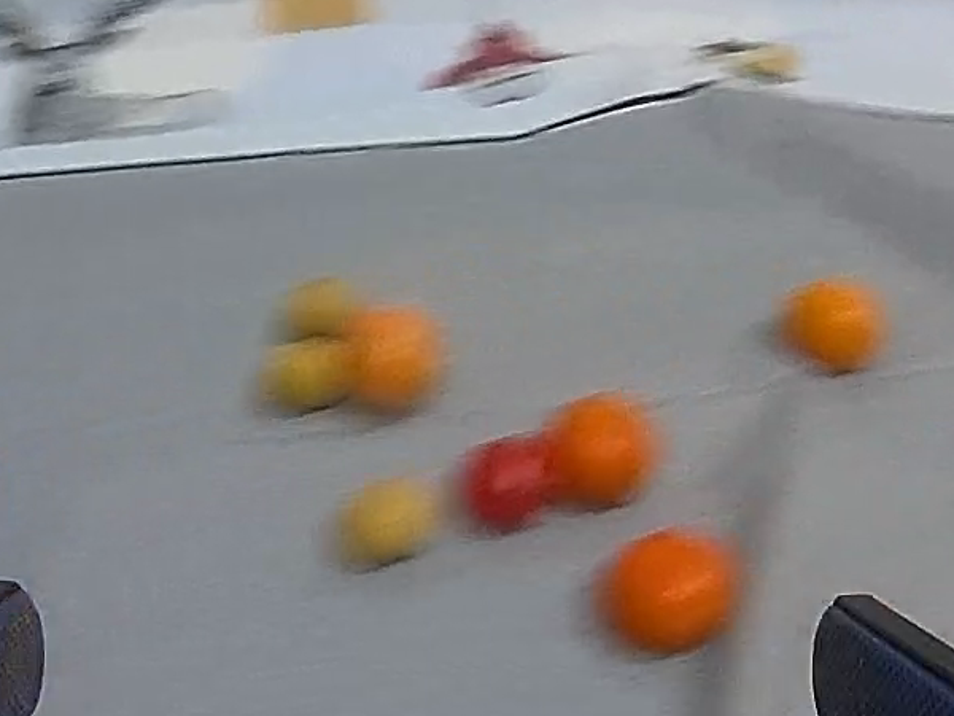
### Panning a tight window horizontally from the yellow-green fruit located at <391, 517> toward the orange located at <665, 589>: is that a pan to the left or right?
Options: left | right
right

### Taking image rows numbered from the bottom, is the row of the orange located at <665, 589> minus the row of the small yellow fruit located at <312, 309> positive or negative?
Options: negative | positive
negative

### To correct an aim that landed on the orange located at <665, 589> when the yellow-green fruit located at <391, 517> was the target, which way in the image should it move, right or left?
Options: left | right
left

